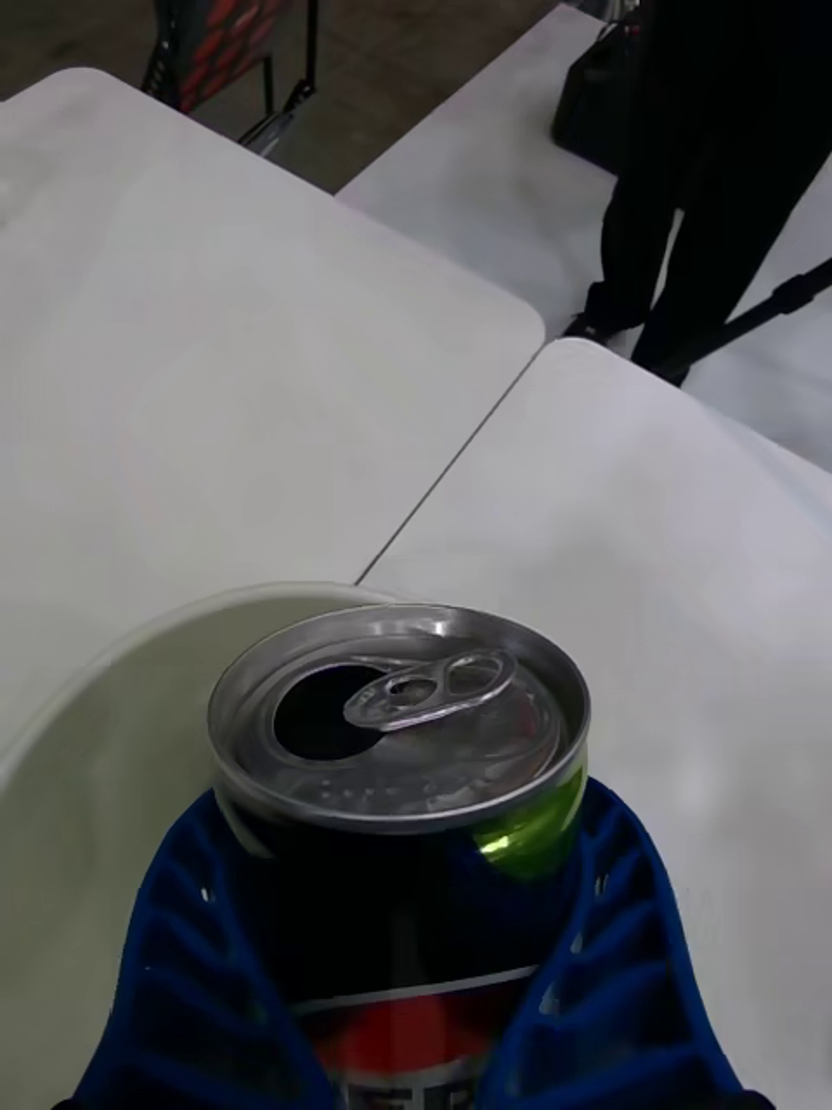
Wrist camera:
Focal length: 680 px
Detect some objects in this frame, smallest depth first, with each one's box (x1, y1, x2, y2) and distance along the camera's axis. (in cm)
- red and black chair: [142, 0, 319, 156], 87.8 cm
- black tripod: [653, 258, 832, 382], 112.8 cm
- black bag: [551, 9, 645, 173], 194.6 cm

